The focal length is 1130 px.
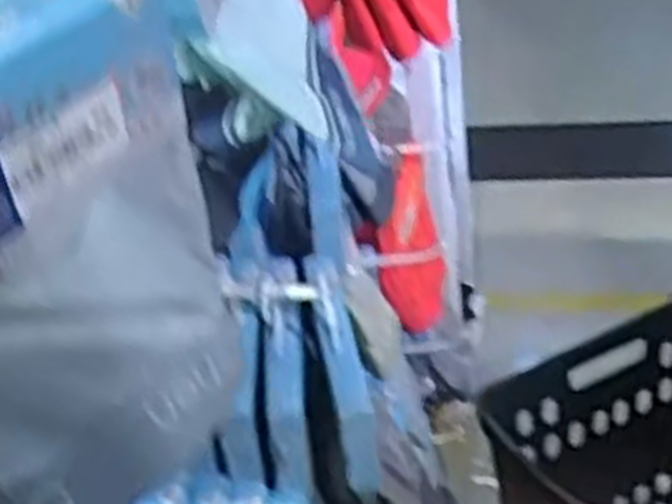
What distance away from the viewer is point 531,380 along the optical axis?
1.366m

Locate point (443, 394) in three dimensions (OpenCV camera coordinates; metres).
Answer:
(0.152, 0.203, 1.597)

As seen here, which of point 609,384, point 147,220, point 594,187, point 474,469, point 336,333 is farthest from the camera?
point 594,187

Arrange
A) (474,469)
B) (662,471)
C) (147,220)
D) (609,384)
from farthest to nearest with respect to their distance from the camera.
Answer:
(474,469), (662,471), (609,384), (147,220)

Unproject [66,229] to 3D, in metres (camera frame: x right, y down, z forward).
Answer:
(-0.083, -0.007, 0.352)

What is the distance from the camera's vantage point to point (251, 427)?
23.73 inches

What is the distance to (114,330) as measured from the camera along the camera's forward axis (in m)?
0.376

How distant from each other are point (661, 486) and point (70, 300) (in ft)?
4.661

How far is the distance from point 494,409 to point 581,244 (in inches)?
38.83

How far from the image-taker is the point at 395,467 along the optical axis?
68.9cm

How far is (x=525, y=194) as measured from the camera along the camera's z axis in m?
2.562

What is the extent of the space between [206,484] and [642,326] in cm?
98.4

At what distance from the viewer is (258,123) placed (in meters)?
0.474

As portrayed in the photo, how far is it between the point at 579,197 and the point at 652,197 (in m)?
0.169

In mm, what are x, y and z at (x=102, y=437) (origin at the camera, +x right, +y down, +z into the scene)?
(-77, 61, 376)

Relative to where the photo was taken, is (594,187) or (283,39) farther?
(594,187)

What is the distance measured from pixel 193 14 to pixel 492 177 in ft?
7.035

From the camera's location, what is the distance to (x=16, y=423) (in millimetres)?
353

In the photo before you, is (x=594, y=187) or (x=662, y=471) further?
(x=594, y=187)

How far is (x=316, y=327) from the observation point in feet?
2.016

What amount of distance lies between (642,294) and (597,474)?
2.637 feet

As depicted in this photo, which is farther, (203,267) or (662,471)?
(662,471)

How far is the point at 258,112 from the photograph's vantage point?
468 mm
